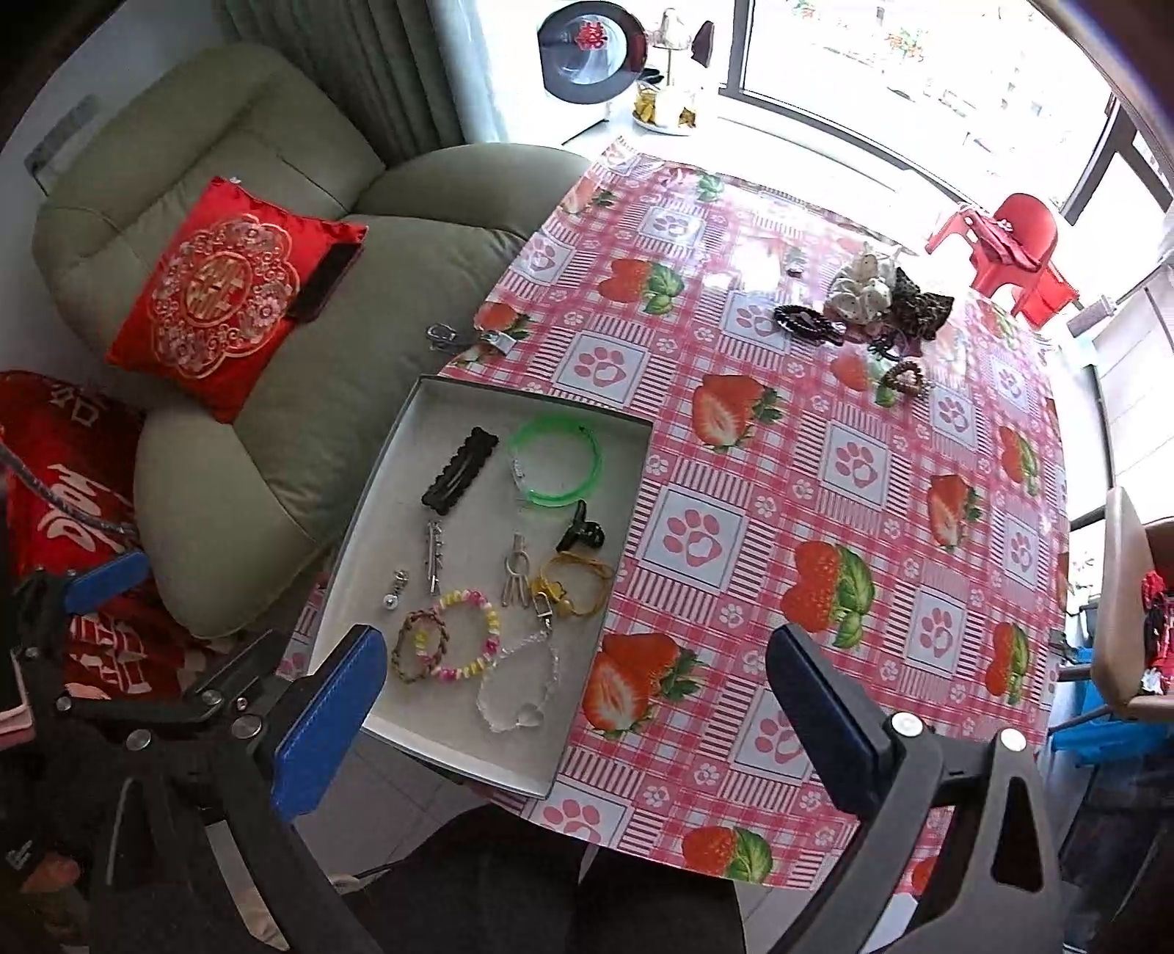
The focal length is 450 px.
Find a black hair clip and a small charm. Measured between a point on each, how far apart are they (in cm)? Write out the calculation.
Black hair clip: pixel (478, 445), depth ≈ 37.6 cm
Small charm: pixel (401, 574), depth ≈ 34.4 cm
Offset in the image plane ≈ 12.2 cm
Depth offset = 37.6 − 34.4 = 3.2 cm
Straight-line distance = √(offset in the image plane² + depth offset²) = √(12.2² + 3.2²) = 12.6 cm
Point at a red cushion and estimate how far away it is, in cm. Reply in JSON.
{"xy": [205, 326], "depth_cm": 51.8}
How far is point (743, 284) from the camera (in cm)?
43.8
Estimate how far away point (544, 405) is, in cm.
36.8
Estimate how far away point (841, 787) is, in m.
0.067
